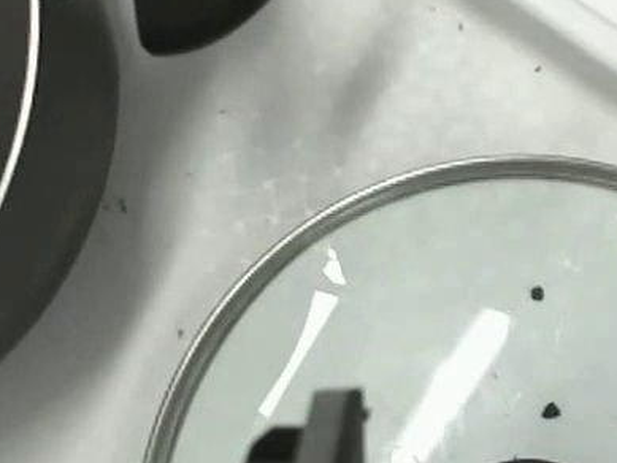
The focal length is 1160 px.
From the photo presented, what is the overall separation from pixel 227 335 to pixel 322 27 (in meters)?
0.108

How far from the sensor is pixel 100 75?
0.344 meters

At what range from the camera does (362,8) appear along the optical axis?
39.6 cm

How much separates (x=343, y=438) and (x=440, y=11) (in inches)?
10.82

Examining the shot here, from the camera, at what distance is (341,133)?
39.5 cm

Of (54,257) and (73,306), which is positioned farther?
(73,306)

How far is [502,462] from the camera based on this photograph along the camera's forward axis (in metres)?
0.374

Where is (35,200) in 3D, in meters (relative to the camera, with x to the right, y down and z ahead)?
(-0.071, -0.008, 0.323)

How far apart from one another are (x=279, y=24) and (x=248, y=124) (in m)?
0.035

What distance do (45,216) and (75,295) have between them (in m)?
0.073

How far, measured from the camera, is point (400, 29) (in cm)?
39.4

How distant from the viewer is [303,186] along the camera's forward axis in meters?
0.395

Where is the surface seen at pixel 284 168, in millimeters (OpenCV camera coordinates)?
(-7, -21, 397)

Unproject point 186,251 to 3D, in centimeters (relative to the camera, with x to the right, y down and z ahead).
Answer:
(-4.0, 0.7, 39.9)

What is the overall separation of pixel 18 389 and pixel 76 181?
0.297 feet

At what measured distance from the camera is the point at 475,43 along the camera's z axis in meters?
0.389

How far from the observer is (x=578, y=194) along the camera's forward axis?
1.240 ft

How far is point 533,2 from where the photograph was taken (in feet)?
1.196

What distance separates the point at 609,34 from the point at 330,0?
9.6 cm
